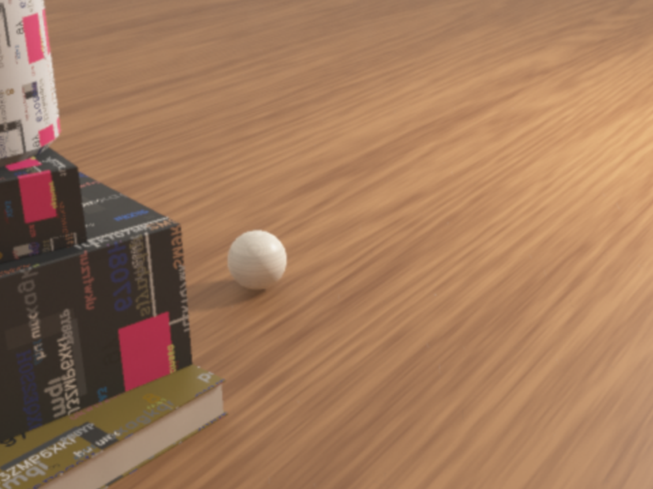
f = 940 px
What's the camera depth reading for the ball at x=256, y=260? Measure in inches. Tell me briefly.
24.4 inches, roughly.

Which is farther away in this picture, the point at x=277, y=278 or the point at x=105, y=290? Tell me briefly.
My answer is the point at x=277, y=278.

Taking depth into account, what's the distance between the ball at x=256, y=260 and the point at x=243, y=278? Measure in inches. Tell me briefly.
I'd say 0.6 inches.

How far is the point at x=243, y=278 from me, looking through this camera? Measure in inches. Tell me briefly.
About 24.6 inches.

Please identify which of the point at x=423, y=2 and the point at x=66, y=222 is nearest the camera. Tell me briefly.
The point at x=66, y=222 is closer to the camera.

How far from the camera would you say the point at x=0, y=27 is? Measure in inches. Tell me briefly.
16.3 inches or so.

